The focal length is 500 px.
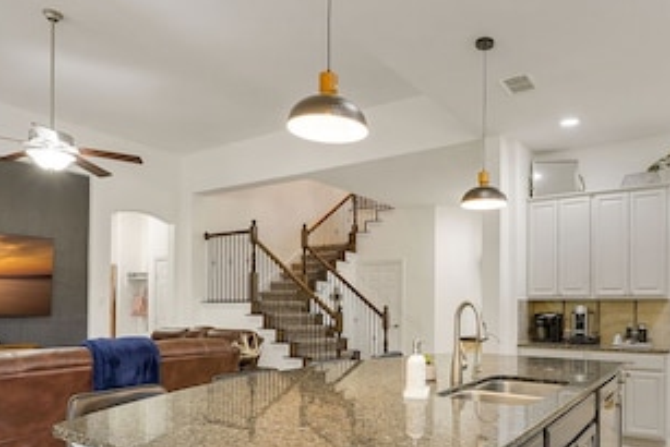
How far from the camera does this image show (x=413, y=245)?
28.1ft

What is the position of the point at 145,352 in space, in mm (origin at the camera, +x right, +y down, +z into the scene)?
(-1323, 979, 3772)

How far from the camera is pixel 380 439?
1.38m

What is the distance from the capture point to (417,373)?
76.1 inches

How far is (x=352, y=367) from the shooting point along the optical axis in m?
2.92

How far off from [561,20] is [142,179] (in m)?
6.33

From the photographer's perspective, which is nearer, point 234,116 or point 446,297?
point 234,116

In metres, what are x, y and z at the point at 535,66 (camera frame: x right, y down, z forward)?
(1.51, -1.11, 3.72)

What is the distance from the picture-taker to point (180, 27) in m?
4.68

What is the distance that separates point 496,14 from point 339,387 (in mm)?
2395

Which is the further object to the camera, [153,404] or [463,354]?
[463,354]

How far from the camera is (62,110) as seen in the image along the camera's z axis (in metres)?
6.84

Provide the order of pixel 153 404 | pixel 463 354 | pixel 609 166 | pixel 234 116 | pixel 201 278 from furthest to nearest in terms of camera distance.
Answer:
pixel 201 278 → pixel 234 116 → pixel 609 166 → pixel 463 354 → pixel 153 404

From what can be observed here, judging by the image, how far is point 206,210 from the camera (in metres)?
8.42

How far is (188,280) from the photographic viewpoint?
8.12 meters

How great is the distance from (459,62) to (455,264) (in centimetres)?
522

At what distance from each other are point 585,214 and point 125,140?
6180mm

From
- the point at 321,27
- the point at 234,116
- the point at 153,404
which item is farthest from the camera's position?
the point at 234,116

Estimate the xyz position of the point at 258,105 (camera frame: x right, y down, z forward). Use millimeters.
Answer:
(-768, -1242, 6230)

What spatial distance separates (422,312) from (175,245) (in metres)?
4.03

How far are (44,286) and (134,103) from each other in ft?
8.27

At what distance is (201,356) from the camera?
4249 mm

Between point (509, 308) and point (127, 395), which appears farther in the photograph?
point (509, 308)
